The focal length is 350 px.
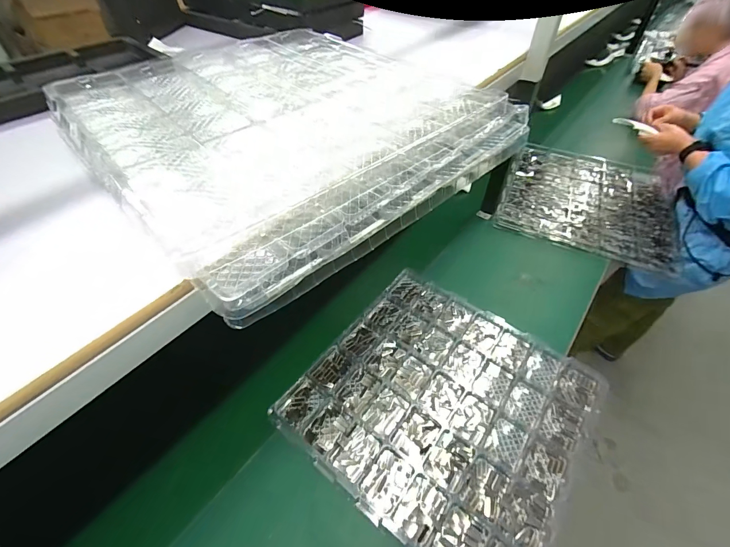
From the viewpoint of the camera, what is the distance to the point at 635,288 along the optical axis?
46.27 inches

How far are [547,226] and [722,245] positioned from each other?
0.461 metres

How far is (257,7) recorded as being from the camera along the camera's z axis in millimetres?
835

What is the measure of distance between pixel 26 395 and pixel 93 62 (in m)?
0.785

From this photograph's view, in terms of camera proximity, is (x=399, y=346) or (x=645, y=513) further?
(x=645, y=513)

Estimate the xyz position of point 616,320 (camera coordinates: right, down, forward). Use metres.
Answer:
(0.995, 0.185, 1.369)

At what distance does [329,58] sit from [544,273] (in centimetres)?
78.8

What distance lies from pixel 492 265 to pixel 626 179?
68.1 cm

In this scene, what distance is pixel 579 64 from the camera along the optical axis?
213.6 cm

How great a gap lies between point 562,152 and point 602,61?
1387 mm

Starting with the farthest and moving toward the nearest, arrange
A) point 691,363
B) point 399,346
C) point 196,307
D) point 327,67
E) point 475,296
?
point 691,363
point 475,296
point 399,346
point 327,67
point 196,307

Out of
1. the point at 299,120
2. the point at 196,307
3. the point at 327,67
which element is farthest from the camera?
the point at 327,67

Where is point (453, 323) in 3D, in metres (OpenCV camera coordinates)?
(0.211, 0.119, 0.828)

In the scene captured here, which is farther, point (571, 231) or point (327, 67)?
point (571, 231)

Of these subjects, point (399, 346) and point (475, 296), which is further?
point (475, 296)

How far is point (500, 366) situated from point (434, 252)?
1.334ft

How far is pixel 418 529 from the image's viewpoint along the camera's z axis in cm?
56.4

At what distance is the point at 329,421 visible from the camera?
67.7 cm

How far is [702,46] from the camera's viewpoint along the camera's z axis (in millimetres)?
1483

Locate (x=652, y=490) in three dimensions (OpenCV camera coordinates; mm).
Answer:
(1141, 863, 1372)

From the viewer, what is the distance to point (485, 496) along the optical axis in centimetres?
59.5

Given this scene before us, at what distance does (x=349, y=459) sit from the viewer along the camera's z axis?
63.6 centimetres

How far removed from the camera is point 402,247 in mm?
1034
